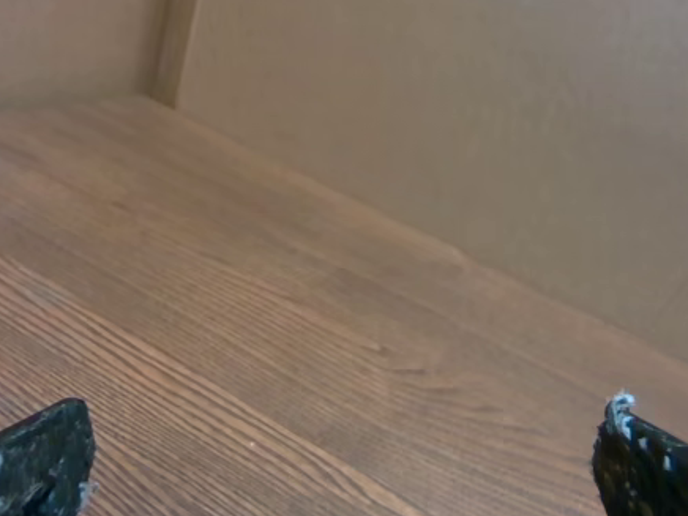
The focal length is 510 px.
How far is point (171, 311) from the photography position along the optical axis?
0.370 m

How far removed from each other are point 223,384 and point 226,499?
79mm

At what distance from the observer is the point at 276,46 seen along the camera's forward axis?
2.071 feet

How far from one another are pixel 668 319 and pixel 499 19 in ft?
1.245

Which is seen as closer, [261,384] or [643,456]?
[643,456]

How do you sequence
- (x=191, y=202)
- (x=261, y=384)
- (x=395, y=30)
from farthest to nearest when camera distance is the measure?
(x=395, y=30) > (x=191, y=202) > (x=261, y=384)

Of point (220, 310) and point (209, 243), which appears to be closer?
point (220, 310)

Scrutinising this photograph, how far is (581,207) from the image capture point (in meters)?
0.561

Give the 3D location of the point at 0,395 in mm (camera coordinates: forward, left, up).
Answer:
(272, 181, -72)

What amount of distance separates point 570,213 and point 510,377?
23.2cm

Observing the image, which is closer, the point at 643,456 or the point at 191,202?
the point at 643,456

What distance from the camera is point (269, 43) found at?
0.633 m

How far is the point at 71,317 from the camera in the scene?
0.334m

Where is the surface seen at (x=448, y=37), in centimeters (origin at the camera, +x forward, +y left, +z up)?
(55.2, -11.5, 24.1)

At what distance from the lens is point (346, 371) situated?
37.5 cm

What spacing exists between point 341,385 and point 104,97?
0.541 metres

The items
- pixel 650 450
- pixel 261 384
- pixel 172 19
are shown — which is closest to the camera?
pixel 650 450

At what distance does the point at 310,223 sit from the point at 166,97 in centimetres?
33.3

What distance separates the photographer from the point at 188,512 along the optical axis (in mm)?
252

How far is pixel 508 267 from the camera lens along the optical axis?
0.615m

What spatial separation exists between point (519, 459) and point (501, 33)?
0.419m

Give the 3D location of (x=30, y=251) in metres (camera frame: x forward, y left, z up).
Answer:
(0.376, 0.229, 0.005)

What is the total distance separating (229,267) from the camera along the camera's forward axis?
1.441ft
